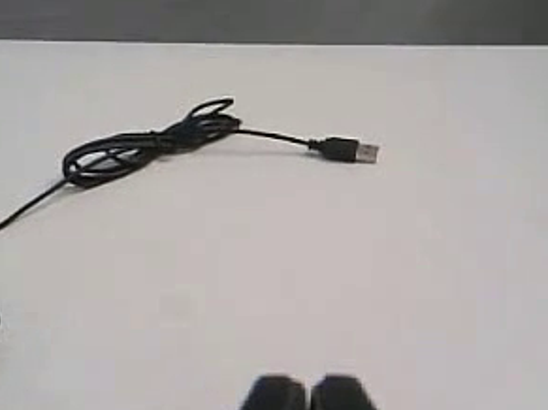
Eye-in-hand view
In this image, the depth of the point at column 258, row 38 is roughly one hundred eight centimetres.
Judging by eye, the point at column 287, row 132 is fifty-four centimetres from the camera.
Between the point at column 211, row 254 and the point at column 251, row 149, the object deeper in the scene is the point at column 251, row 149.
In the depth comparison of the point at column 473, row 0 and the point at column 364, row 363, the closer one is the point at column 364, row 363.
The depth at the point at column 17, row 162 is fifty-two centimetres.
